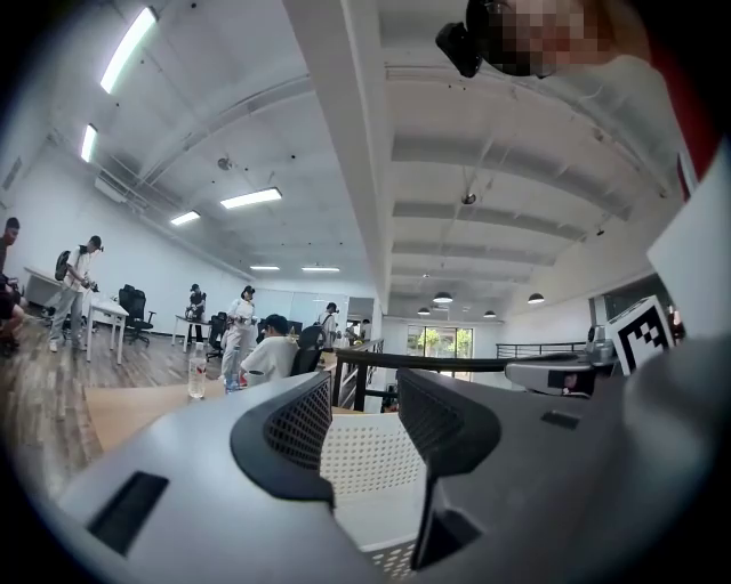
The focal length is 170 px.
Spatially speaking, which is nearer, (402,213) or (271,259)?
(402,213)

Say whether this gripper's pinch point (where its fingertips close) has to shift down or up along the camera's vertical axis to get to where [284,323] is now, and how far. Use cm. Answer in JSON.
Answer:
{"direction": "down", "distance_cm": 24.8}

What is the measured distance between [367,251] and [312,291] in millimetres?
4159

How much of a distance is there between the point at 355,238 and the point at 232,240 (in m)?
4.269

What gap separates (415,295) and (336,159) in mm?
5689

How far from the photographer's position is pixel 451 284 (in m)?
6.611

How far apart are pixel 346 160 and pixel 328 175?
220.2cm

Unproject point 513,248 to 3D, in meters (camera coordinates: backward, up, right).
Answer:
(-4.208, 1.182, 4.534)

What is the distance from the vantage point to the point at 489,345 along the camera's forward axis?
586.5cm

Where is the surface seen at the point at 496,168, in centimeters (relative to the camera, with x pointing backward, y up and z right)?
(-190.6, 179.4, 199.2)

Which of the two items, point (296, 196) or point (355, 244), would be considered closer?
point (296, 196)

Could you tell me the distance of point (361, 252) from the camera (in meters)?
5.584

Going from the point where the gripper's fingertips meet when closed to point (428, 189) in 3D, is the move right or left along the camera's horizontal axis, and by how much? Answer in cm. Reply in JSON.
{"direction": "right", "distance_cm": 123.9}

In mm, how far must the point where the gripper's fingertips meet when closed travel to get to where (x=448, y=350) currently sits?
7132

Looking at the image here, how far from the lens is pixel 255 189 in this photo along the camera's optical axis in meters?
3.028

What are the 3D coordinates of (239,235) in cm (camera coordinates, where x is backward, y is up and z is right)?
(-481.9, 169.0, -408.9)

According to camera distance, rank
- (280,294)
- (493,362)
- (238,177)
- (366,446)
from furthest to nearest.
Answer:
1. (280,294)
2. (238,177)
3. (493,362)
4. (366,446)

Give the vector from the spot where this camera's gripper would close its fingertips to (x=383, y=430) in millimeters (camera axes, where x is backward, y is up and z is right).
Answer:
(-183, -243, 31)

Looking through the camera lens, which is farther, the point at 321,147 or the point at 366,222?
the point at 321,147

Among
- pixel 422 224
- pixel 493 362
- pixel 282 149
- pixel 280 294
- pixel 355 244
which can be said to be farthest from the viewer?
pixel 280 294

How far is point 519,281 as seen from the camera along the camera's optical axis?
5323 mm

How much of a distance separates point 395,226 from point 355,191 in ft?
10.434

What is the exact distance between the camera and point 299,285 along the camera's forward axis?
5.920 m

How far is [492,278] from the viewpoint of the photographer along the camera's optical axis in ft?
18.312

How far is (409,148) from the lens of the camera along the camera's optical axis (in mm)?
2079

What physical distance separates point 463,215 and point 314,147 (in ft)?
10.469

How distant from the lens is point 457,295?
656.0 cm
